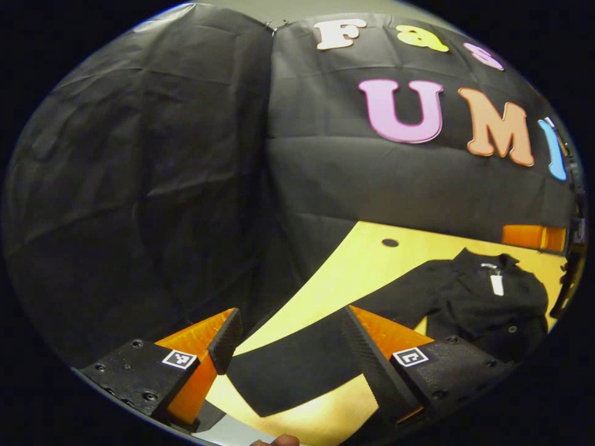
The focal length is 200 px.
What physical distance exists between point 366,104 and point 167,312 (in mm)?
975

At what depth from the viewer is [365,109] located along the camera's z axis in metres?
0.574

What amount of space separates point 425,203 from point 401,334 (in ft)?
2.176

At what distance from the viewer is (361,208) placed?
2.371 ft

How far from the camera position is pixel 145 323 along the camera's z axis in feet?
0.982

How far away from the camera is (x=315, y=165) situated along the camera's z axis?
0.750m

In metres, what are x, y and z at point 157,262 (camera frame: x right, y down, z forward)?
(-0.321, 0.103, 0.357)

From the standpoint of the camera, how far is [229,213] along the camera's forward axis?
1.907 ft

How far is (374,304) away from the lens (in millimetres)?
304

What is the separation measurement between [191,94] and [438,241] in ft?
2.896

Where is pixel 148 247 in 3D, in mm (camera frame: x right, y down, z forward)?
(-326, 60, 336)

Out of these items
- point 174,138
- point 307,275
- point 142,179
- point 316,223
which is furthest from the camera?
point 307,275

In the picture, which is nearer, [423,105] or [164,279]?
[164,279]

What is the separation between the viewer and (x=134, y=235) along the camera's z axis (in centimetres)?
30.1

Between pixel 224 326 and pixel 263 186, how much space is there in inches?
30.79

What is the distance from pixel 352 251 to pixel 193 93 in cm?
66.1

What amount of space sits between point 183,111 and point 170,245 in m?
0.384

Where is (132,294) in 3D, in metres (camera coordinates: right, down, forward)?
(-0.359, 0.177, 0.285)

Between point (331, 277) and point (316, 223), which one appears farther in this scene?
point (316, 223)

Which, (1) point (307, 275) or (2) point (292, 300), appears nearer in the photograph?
(2) point (292, 300)

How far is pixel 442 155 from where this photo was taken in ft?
1.630

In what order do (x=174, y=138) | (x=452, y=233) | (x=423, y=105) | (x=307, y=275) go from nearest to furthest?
(x=174, y=138)
(x=423, y=105)
(x=452, y=233)
(x=307, y=275)

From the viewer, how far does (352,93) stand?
569mm
